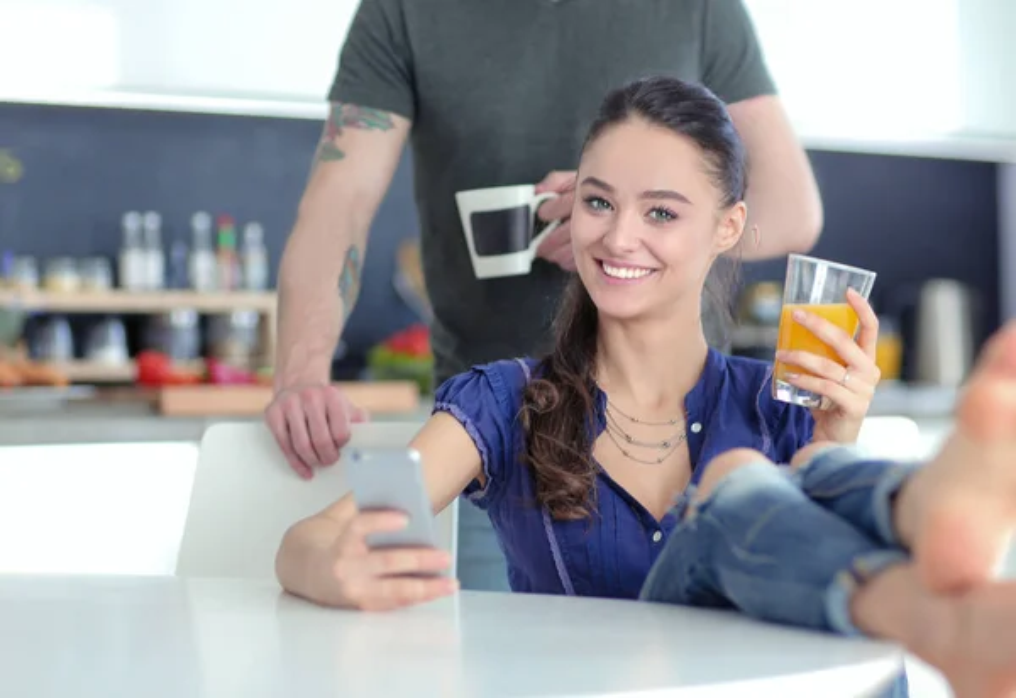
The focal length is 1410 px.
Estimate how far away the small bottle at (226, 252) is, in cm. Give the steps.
Edge pixels: (225, 214), (229, 290)
Real size ≈ 24.7 cm
Apparent size = sqrt((229 - 225)^2 + (290 - 214)^2) = 76 px
Distance from the camera = focal length * real size / apparent size = 1410 * 24.7 / 76 = 458.2 cm
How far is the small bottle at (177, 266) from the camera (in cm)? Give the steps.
Edge pixels: (177, 238), (177, 289)
Real size ≈ 16.4 cm
Apparent size = 289 - 238 = 51 px
Distance from the camera = focal length * real size / apparent size = 1410 * 16.4 / 51 = 453.4 cm
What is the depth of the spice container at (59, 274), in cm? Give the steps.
Edge pixels: (43, 276), (80, 276)
Real size ≈ 11.7 cm
Apparent size = 80 - 43 = 37 px
Distance from the camera = focal length * real size / apparent size = 1410 * 11.7 / 37 = 445.9 cm
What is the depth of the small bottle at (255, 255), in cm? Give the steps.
Edge pixels: (253, 221), (256, 290)
Real size ≈ 22.8 cm
Apparent size = sqrt((256 - 253)^2 + (290 - 221)^2) = 69 px
Distance from the camera = focal length * real size / apparent size = 1410 * 22.8 / 69 = 465.9 cm
